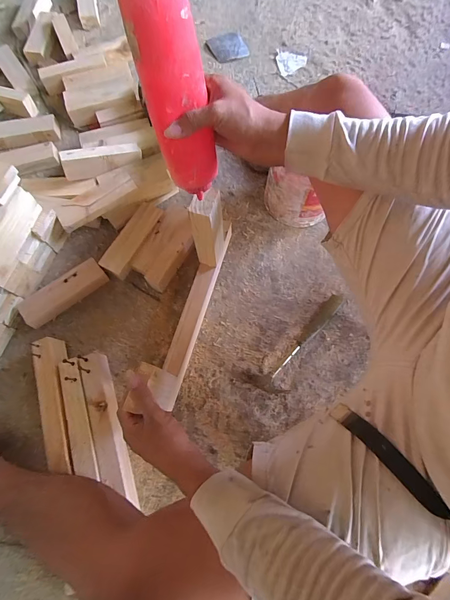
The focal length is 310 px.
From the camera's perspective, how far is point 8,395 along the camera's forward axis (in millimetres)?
666

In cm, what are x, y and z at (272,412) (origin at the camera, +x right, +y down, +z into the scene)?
(9.8, 23.4, 64.6)

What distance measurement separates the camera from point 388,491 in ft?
1.141

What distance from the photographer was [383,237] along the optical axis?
17.21 inches

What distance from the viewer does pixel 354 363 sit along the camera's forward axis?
2.219 ft

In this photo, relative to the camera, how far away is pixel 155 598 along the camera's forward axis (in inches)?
13.71

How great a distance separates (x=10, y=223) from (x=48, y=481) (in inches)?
19.43

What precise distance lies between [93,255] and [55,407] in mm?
361

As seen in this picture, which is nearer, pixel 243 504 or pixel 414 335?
pixel 243 504

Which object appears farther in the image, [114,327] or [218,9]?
[218,9]

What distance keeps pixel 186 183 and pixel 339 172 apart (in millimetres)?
204

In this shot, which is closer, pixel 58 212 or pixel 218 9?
pixel 58 212

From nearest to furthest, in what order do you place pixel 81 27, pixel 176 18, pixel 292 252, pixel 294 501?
pixel 176 18, pixel 294 501, pixel 292 252, pixel 81 27

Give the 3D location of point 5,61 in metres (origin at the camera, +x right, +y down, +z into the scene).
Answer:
(-0.680, -0.740, 0.961)

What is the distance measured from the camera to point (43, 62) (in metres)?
0.982

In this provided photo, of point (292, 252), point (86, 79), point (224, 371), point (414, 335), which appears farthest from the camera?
point (86, 79)

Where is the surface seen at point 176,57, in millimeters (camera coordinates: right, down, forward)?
(-52, -263, 336)

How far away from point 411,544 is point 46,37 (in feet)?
4.976

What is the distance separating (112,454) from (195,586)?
30.0 centimetres

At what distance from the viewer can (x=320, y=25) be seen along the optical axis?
1.067 meters

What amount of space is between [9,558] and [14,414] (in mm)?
253

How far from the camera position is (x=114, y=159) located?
786mm

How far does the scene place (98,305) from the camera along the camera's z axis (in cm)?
72.4
